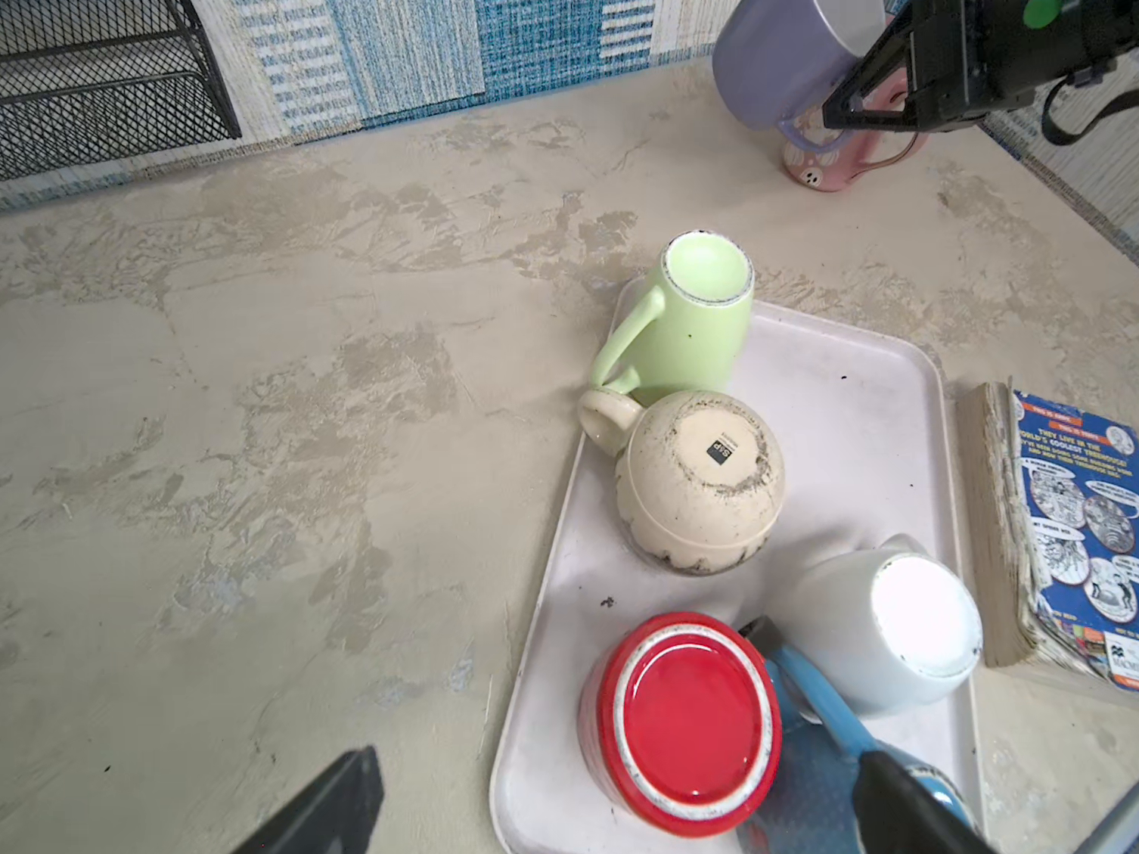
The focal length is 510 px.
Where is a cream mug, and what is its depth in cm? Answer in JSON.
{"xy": [705, 488], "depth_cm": 25.9}
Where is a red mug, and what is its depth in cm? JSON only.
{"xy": [693, 723], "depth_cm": 21.7}
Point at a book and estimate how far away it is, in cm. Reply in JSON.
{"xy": [1083, 533], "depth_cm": 34.5}
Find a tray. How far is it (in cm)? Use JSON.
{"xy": [847, 408], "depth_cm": 40.2}
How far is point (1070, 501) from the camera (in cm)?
35.5
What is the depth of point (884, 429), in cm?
39.7
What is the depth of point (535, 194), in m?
0.473
